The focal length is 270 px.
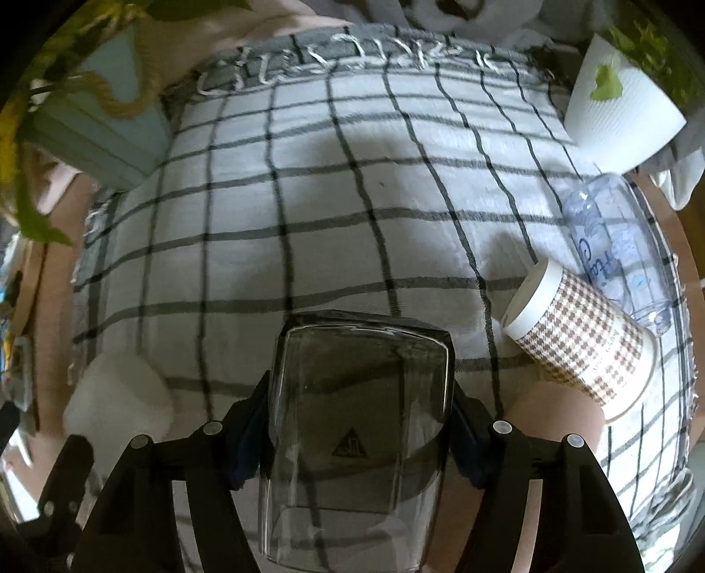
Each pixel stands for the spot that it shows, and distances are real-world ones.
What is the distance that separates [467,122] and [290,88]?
0.629 feet

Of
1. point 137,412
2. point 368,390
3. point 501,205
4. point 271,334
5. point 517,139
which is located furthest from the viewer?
point 517,139

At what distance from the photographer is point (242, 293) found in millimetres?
164

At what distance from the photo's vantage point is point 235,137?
0.670ft

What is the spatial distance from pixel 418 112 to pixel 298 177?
0.135 meters

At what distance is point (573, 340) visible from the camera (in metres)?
0.102

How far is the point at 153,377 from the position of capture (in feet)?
0.454

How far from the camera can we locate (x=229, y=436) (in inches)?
2.68

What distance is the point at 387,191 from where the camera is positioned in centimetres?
18.1

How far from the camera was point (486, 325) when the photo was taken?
15.6 centimetres

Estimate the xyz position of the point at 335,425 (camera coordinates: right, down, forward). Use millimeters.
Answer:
(-6, 37, 77)

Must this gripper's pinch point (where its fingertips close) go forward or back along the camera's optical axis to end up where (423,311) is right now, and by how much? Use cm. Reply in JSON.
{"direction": "forward", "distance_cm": 2.9}

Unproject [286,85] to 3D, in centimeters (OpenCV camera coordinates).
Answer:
(-7.9, -24.6, 22.7)

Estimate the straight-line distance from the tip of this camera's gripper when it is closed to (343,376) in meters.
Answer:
0.050

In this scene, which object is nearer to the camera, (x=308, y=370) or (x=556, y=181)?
(x=308, y=370)

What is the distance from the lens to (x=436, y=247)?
16.9 centimetres

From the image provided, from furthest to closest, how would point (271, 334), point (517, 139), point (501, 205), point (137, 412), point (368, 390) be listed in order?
1. point (517, 139)
2. point (501, 205)
3. point (271, 334)
4. point (137, 412)
5. point (368, 390)

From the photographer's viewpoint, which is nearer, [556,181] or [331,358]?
[331,358]

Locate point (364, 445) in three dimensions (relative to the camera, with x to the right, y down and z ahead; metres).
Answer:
(0.002, 0.044, 0.075)

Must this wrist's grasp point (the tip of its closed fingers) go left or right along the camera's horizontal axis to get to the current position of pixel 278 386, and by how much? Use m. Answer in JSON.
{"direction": "left", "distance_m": 0.026}

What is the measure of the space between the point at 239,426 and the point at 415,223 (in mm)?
157

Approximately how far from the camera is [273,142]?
0.199m

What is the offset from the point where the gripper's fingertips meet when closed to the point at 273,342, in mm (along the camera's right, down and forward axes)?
(-51, -13, 26)

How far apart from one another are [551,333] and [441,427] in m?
0.080

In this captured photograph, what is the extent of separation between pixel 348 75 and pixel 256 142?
0.460 ft

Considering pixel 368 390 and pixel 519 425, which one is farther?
pixel 519 425

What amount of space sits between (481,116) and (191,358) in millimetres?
334
